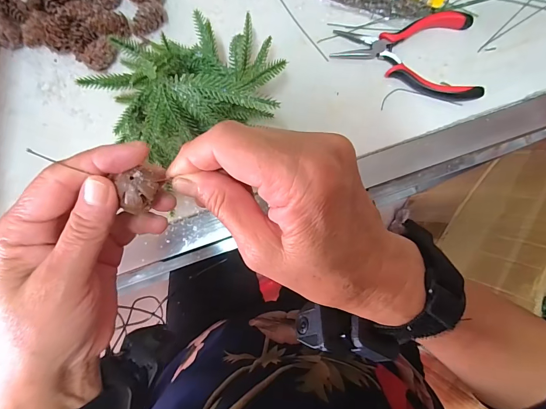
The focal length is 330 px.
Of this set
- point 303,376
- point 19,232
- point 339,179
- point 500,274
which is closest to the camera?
point 339,179

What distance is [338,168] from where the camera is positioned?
13.5 cm

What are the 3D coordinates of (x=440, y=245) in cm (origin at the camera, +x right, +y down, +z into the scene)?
(38.1, 9.4, 75.5)

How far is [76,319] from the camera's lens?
15.9 cm

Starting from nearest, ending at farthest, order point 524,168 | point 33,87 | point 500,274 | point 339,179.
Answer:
point 339,179
point 33,87
point 500,274
point 524,168

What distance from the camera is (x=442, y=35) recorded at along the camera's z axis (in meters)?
0.32

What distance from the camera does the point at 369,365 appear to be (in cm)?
30.4

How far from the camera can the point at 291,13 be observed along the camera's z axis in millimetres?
326

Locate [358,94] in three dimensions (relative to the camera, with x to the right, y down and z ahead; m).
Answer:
(0.081, -0.105, 0.315)

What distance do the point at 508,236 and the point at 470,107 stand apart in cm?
46.1

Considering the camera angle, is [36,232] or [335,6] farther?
[335,6]

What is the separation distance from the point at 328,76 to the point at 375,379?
0.28 meters

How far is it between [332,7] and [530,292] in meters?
0.58

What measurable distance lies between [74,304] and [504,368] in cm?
24.2

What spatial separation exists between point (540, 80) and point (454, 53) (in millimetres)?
83

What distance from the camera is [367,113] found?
0.31 metres

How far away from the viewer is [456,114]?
313 millimetres

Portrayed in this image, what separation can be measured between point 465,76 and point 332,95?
12.8cm

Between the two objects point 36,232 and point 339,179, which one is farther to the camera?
point 36,232

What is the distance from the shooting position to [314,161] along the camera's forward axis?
0.426 ft

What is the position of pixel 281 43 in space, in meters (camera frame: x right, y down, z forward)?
(0.008, -0.158, 0.323)

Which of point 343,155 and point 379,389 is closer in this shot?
point 343,155

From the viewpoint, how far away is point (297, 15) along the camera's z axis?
0.33 metres
